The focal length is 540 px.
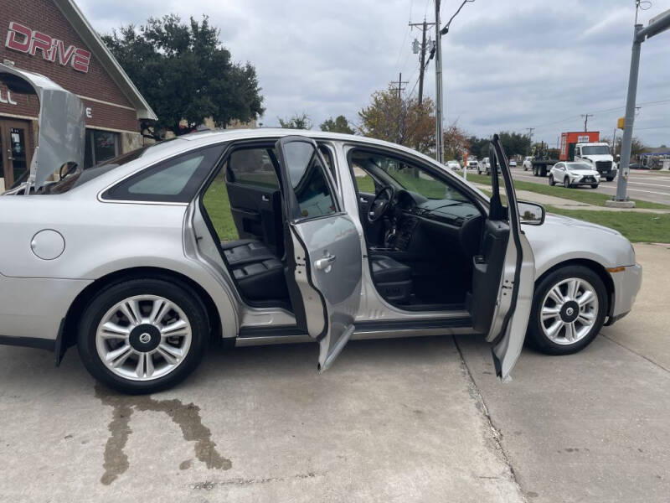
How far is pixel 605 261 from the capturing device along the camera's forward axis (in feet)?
12.8

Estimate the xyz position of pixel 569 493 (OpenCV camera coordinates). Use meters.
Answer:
(1.06, 1.09, 2.45)

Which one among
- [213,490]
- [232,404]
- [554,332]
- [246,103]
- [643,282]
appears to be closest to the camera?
[213,490]

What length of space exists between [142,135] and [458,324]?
2946 centimetres

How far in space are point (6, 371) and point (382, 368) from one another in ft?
8.39

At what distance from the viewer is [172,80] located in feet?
95.0

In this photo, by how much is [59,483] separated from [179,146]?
6.52ft

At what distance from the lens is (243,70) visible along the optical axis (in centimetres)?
3147

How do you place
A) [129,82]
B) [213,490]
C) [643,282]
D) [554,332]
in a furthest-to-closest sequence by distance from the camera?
[129,82]
[643,282]
[554,332]
[213,490]

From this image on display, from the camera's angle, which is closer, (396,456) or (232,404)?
(396,456)

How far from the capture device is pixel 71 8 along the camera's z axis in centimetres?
1708

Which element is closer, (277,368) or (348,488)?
(348,488)

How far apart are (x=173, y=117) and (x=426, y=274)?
93.2 feet

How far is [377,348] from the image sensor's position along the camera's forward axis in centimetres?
418

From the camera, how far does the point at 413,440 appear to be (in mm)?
2889

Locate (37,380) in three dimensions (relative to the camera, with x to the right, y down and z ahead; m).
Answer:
(-1.95, 0.84, 3.56)

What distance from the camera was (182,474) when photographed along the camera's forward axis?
8.39 feet

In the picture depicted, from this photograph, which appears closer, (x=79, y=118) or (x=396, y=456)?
(x=396, y=456)

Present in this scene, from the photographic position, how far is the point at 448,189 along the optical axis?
4.13 m

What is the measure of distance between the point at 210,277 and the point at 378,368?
1360 millimetres

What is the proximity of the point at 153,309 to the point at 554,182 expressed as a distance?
30.2 m

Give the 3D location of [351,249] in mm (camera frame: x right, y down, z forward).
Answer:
(102, -13, 3412)

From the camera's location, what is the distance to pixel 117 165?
338 centimetres
